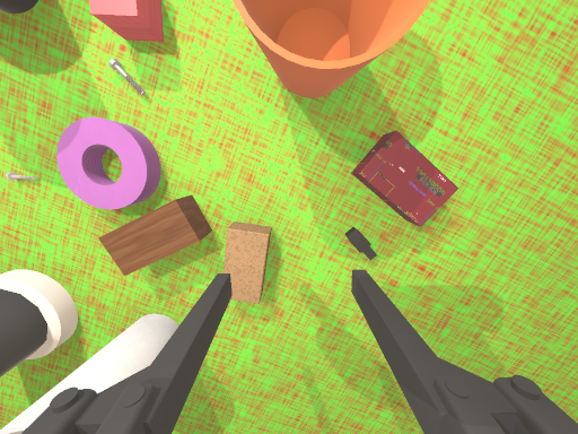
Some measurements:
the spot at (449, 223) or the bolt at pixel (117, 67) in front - the bolt at pixel (117, 67)
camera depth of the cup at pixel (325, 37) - 164mm
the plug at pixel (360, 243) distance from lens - 194mm
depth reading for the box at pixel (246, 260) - 184mm
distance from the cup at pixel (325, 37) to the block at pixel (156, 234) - 200mm
